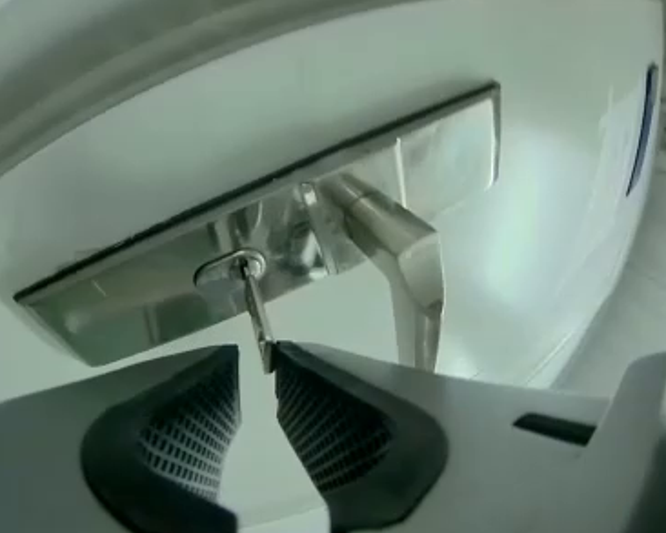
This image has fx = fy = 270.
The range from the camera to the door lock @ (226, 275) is 13.2 centimetres.
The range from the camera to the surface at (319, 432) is 9.5 centimetres.
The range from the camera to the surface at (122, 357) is 13.7 centimetres.
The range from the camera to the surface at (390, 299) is 22.4 centimetres.
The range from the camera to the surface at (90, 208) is 9.2 centimetres.
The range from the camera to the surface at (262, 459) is 32.2 centimetres.
